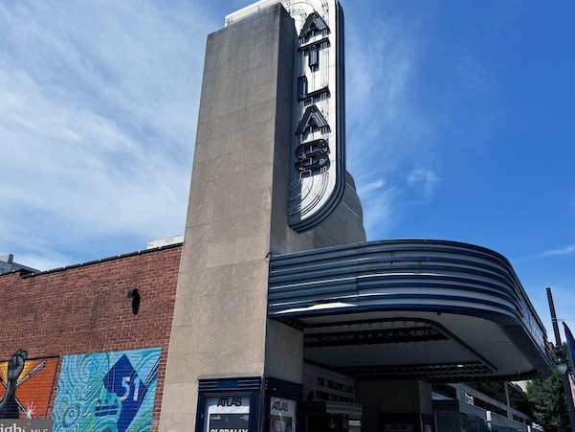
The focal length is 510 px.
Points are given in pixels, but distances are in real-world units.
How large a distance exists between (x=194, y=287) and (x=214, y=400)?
10.0 feet

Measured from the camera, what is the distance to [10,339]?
17910mm

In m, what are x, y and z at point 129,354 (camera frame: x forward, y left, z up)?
(14.57, 4.47, -3.93)

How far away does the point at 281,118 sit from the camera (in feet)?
48.8

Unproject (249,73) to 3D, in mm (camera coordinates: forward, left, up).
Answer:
(15800, 1178, 4387)

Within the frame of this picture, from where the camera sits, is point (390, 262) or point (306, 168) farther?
point (306, 168)

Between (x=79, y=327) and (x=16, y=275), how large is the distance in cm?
470

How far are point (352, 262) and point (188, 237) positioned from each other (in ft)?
17.5

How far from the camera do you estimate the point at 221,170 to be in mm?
15005

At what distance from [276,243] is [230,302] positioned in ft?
6.21

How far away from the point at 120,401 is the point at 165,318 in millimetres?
2597

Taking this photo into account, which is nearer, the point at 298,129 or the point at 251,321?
the point at 251,321

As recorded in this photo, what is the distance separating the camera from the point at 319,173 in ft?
46.9

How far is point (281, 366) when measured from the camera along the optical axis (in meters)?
12.5

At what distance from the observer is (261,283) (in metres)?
12.8

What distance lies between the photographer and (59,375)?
626 inches

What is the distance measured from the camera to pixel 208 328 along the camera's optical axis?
13172 mm

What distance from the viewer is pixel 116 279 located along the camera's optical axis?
16.1m

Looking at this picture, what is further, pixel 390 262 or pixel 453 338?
pixel 453 338

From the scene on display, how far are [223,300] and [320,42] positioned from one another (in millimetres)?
8416

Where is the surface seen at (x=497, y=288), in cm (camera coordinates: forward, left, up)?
(1172, -476, -165)
